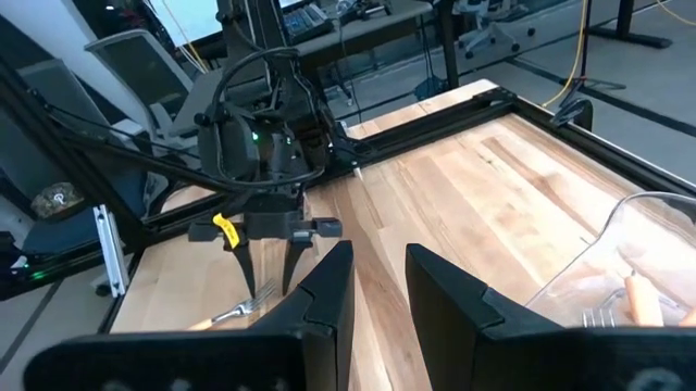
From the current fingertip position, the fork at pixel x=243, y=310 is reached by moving 16cm left, 24cm down and 28cm forward.
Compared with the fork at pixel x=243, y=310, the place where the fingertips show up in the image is higher.
